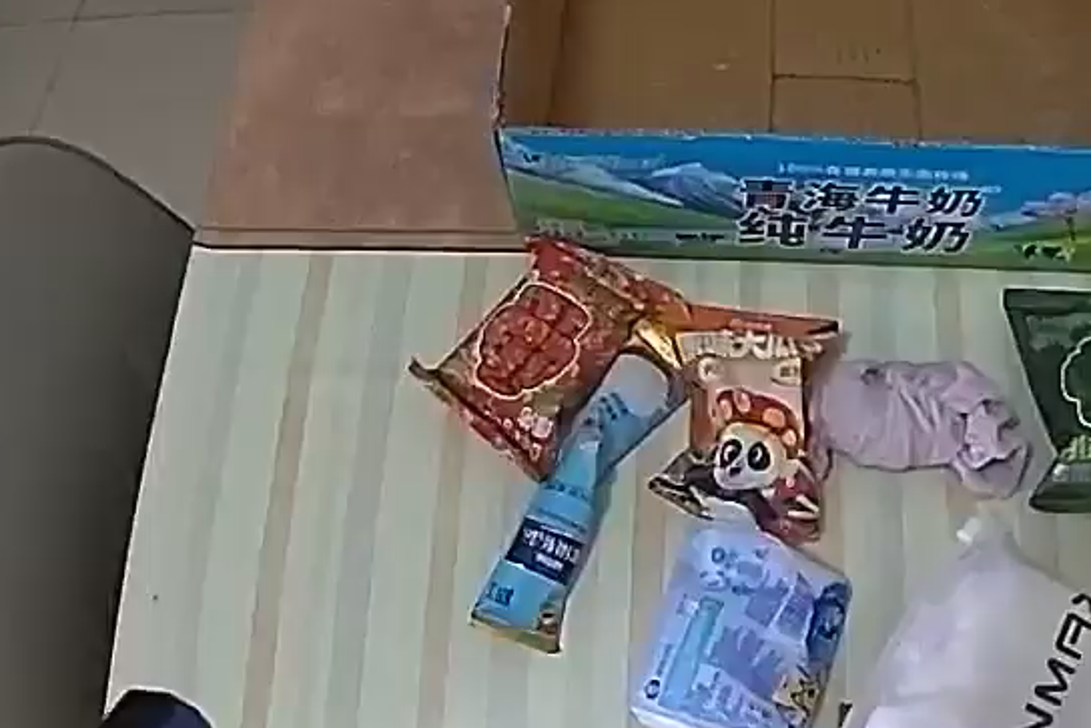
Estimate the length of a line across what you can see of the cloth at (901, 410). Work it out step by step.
Physical size: about 10.2 cm
Edge pixels: (815, 390), (1029, 441)
Size in pixels = sqrt((1029 - 815)^2 + (441 - 390)^2) = 220 px
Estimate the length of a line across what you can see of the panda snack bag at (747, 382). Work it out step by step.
Physical size: about 9.6 cm
Edge pixels: (735, 516), (755, 311)
Size in pixels = sqrt((755 - 735)^2 + (516 - 311)^2) = 206 px
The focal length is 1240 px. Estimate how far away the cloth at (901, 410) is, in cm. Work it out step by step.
Distance = focal length * physical size / size in pixels = 1240 * 10.2 / 220 = 57.5 cm
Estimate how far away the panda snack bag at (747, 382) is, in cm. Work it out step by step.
Distance = focal length * physical size / size in pixels = 1240 * 9.6 / 206 = 57.8 cm
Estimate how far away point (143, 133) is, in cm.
152.6
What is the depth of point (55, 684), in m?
0.516
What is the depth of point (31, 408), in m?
0.537
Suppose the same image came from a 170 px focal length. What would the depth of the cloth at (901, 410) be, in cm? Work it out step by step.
Distance = focal length * physical size / size in pixels = 170 * 10.2 / 220 = 7.9 cm
